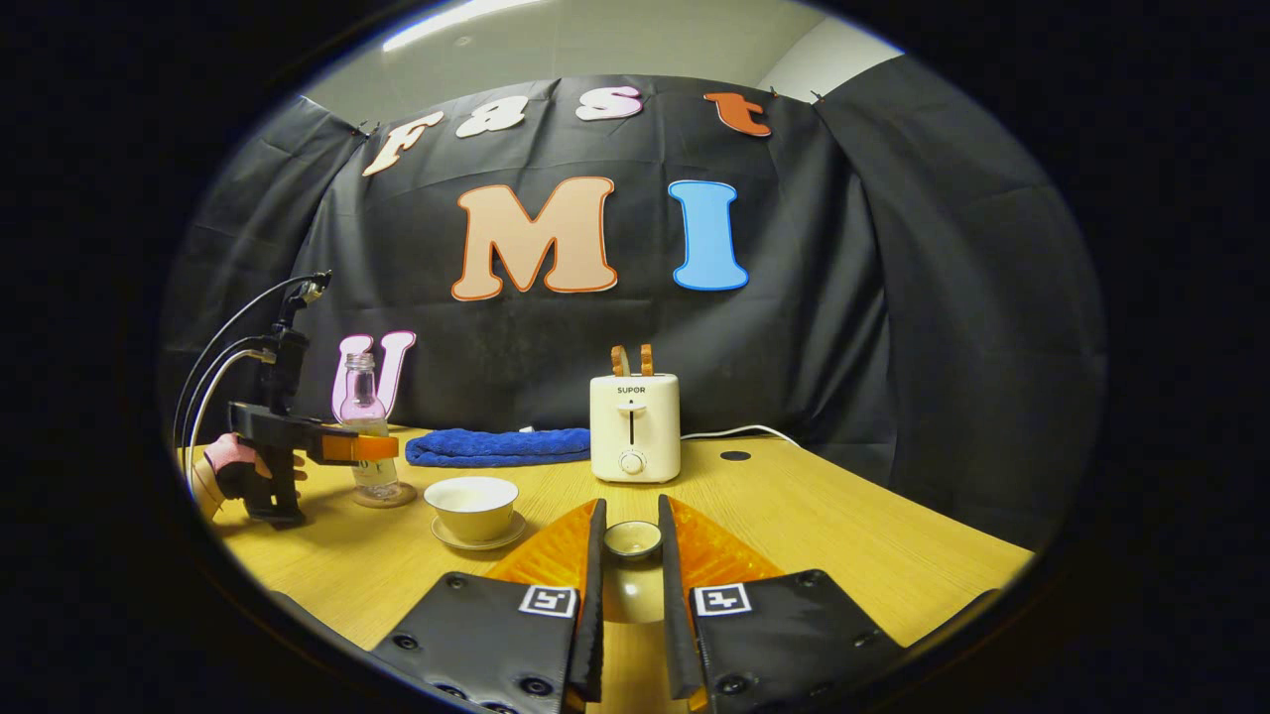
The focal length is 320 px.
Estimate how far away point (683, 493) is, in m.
0.387
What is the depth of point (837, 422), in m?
0.612
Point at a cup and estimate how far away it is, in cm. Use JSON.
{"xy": [469, 499], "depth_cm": 24.7}
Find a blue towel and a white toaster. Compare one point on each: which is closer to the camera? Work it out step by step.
Blue towel: pixel (451, 447), depth: about 47.3 cm
White toaster: pixel (632, 400), depth: about 42.1 cm
Compare the depths: 42.1 < 47.3
Closer to the camera: white toaster
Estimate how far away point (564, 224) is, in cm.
66.4
